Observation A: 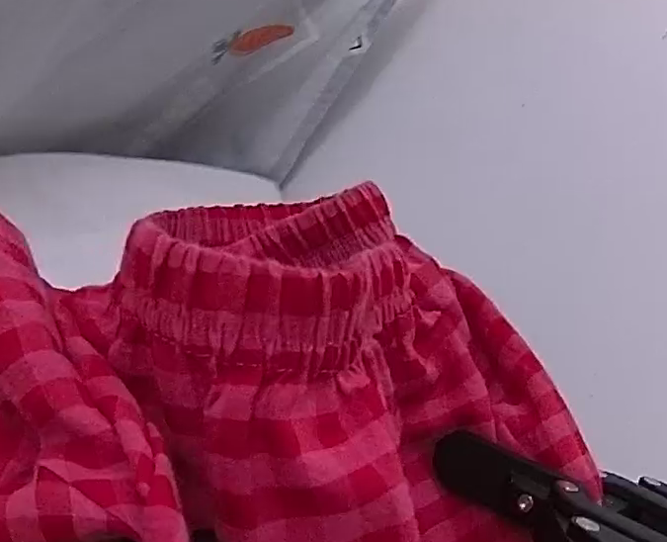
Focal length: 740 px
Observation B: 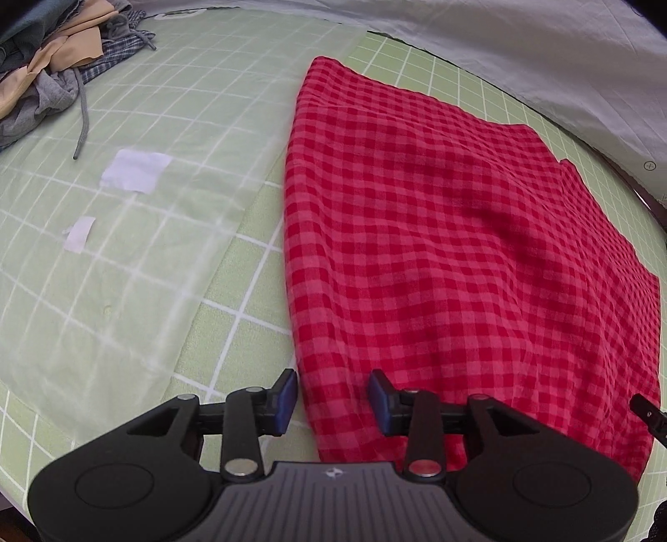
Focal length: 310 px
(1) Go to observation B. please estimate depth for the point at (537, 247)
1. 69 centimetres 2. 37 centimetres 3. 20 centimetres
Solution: 3. 20 centimetres
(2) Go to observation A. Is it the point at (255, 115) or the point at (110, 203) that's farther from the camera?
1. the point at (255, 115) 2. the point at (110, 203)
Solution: 1. the point at (255, 115)
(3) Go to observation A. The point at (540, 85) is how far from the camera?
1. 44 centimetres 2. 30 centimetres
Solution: 1. 44 centimetres
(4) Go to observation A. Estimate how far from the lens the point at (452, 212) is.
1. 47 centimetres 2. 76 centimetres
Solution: 1. 47 centimetres
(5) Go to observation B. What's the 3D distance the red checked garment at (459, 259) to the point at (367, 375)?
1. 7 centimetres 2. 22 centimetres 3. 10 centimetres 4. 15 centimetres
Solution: 3. 10 centimetres
